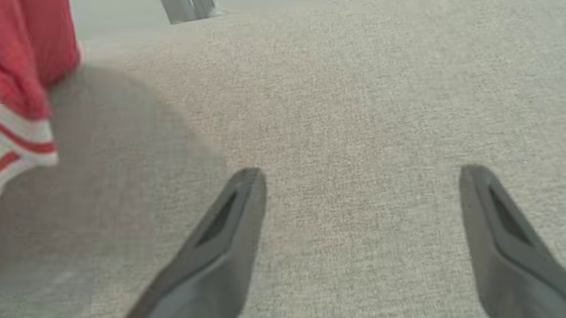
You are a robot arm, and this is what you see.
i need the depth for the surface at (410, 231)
Around 8.1 inches.

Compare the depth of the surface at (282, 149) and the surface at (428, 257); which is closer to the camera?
The surface at (428, 257).

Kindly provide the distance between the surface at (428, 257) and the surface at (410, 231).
Around 0.6 inches.

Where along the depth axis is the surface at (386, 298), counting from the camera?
Around 7.4 inches.

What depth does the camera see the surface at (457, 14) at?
Around 13.1 inches.

